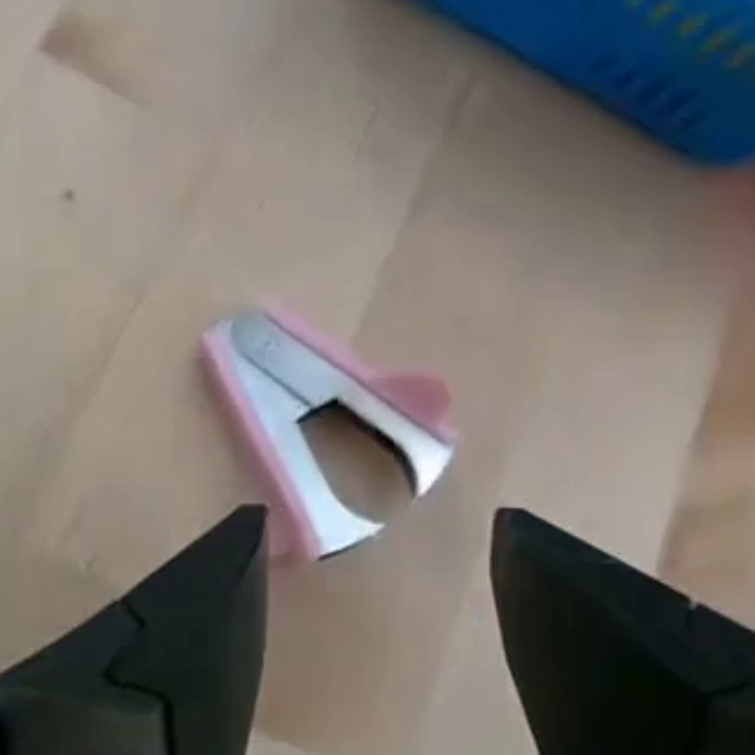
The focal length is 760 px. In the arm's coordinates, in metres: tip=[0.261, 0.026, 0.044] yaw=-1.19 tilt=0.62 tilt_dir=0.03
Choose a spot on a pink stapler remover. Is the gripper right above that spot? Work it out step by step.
Pink stapler remover: at (325, 432)
Where the gripper would land: (301, 557)
Offset right in the picture ≈ 0.006 m
Offset up in the picture ≈ 0.029 m
Picture right, in the arm's axes = (cos(yaw), sin(yaw)) = (cos(-1.19), sin(-1.19)) = (0.372, -0.928)
Picture up, in the arm's axes = (-sin(yaw), cos(yaw)) = (0.928, 0.372)
Move = offset right × picture right + offset up × picture up = 0.006 × (0.372, -0.928) + 0.029 × (0.928, 0.372) = (0.029, 0.005) m
New position = tip + move = (0.261, 0.026) + (0.029, 0.005) = (0.290, 0.031) m
Length of the move = √(0.029² + 0.005²) = 0.029 m
Lined up (within 0.02 m)? 0.029 ≥ 0.02, so no
